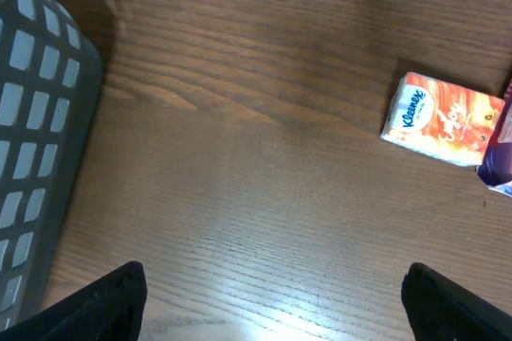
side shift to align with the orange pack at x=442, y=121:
Right by 128mm.
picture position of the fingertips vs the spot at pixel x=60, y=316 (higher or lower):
Higher.
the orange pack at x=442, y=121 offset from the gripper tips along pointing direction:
152mm.
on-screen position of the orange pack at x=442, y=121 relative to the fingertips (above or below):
Above.
